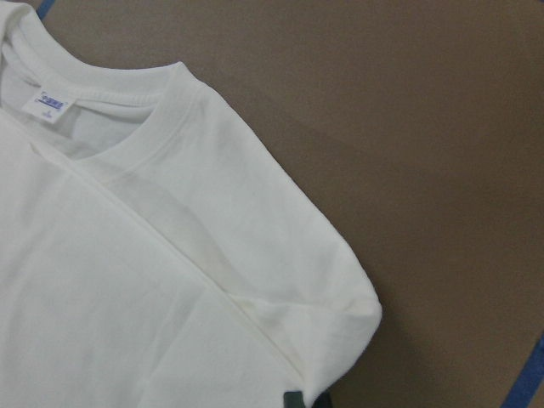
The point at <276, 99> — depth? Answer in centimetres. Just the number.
25.1
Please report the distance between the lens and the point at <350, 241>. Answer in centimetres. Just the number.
22.5
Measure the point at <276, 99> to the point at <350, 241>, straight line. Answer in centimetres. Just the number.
10.1
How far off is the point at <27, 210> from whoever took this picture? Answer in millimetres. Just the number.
268
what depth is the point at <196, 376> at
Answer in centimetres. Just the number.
21.3
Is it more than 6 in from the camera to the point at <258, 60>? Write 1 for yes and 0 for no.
1
